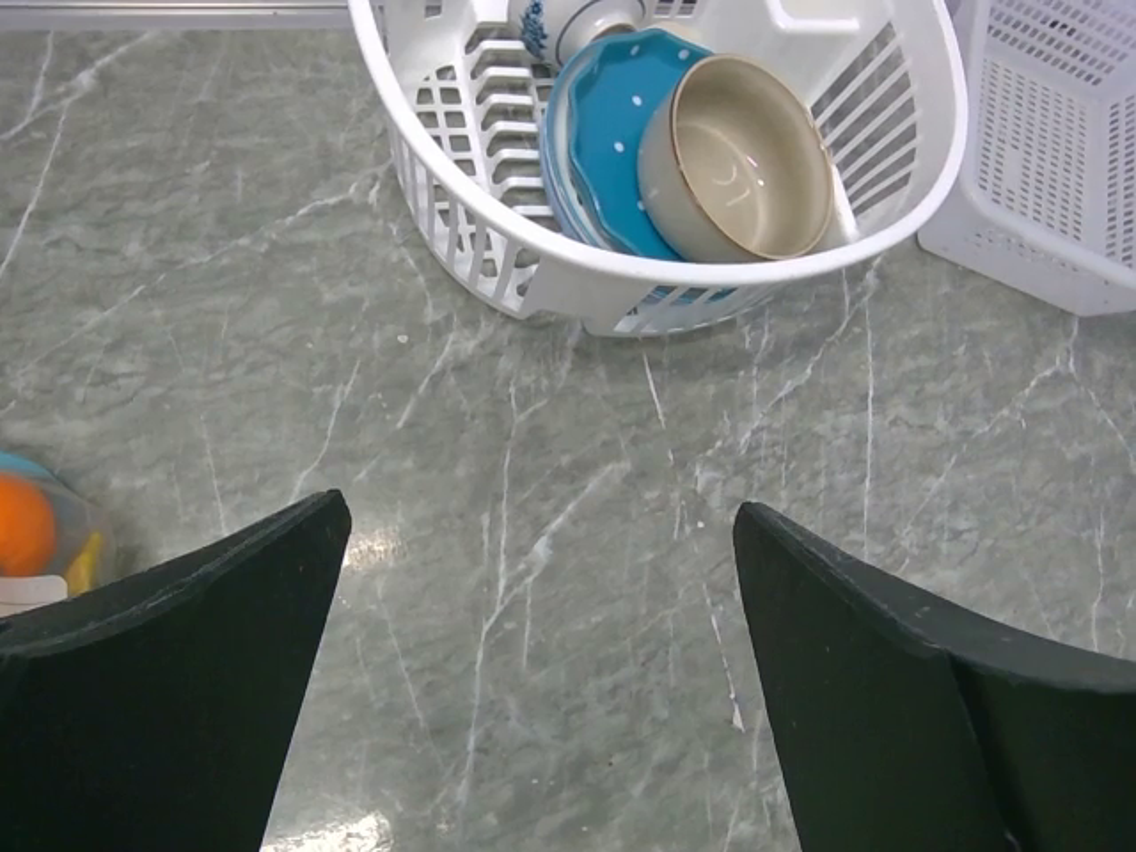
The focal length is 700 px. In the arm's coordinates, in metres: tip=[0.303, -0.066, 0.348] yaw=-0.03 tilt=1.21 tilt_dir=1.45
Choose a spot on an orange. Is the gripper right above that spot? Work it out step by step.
Orange: at (38, 515)
Where the gripper would land: (440, 607)
Error right in the picture ≈ -0.222 m
Error up in the picture ≈ 0.038 m
Picture right, in the arm's axes = (cos(yaw), sin(yaw)) = (cos(-0.03), sin(-0.03)) = (1.000, -0.030)
Picture up, in the arm's axes = (-sin(yaw), cos(yaw)) = (0.030, 1.000)
Move = error right × picture right + error up × picture up = -0.222 × (1.000, -0.030) + 0.038 × (0.030, 1.000) = (-0.221, 0.045) m
New position = tip + move = (0.303, -0.066) + (-0.221, 0.045) = (0.082, -0.021) m
Distance to move = √((-0.221)² + 0.045²) = 0.226 m
Lined up (within 0.02 m)? 0.226 ≥ 0.02, so no
